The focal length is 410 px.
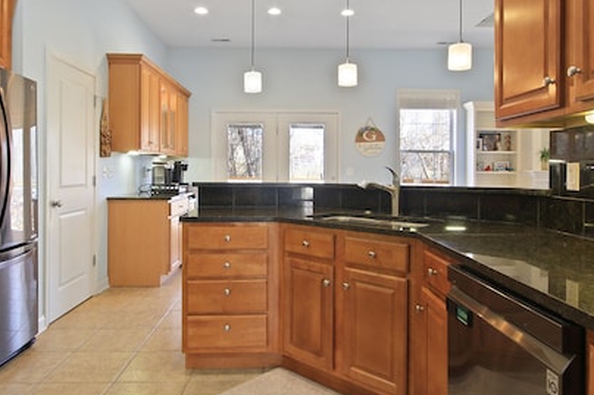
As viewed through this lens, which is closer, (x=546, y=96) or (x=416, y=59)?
(x=546, y=96)

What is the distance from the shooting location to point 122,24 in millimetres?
4412

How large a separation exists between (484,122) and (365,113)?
1.73m

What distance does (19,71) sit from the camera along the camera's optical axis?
274cm

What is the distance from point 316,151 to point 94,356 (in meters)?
4.25

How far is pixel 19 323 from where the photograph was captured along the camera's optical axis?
8.65ft

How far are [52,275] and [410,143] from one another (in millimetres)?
4959

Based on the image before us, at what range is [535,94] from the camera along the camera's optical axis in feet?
5.10

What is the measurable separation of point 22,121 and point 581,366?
298cm

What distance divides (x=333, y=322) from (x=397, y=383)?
43 centimetres

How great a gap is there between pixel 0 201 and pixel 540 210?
292cm

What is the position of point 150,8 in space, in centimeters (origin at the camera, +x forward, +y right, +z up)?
(464, -170, 222)

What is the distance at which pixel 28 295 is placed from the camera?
8.89 ft

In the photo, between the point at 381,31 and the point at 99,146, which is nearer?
the point at 99,146

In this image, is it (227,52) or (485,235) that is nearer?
(485,235)

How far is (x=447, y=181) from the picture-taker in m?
6.33

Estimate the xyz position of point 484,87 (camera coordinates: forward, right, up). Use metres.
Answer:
(6.28, 2.88, 1.71)

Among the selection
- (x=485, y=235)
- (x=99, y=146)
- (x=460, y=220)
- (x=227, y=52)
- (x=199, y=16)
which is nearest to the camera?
(x=485, y=235)

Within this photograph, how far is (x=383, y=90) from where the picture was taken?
6.23 m

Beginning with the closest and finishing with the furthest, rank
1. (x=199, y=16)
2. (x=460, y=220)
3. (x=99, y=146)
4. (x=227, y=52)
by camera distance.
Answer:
1. (x=460, y=220)
2. (x=99, y=146)
3. (x=199, y=16)
4. (x=227, y=52)

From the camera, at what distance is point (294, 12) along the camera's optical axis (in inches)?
187

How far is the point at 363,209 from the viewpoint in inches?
111

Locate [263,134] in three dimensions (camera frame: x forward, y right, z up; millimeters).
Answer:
(6248, -505, 982)
